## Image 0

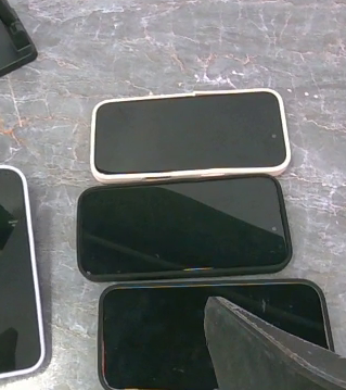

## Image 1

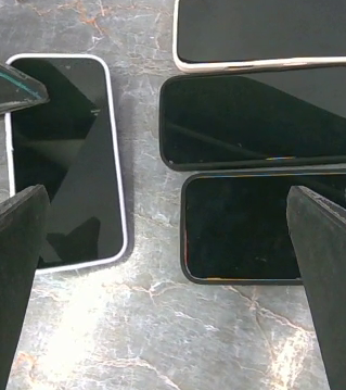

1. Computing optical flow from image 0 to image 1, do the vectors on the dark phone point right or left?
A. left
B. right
B
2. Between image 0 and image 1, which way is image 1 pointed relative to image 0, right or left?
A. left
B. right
A
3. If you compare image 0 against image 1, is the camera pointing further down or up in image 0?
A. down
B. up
B
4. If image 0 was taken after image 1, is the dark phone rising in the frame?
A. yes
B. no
B
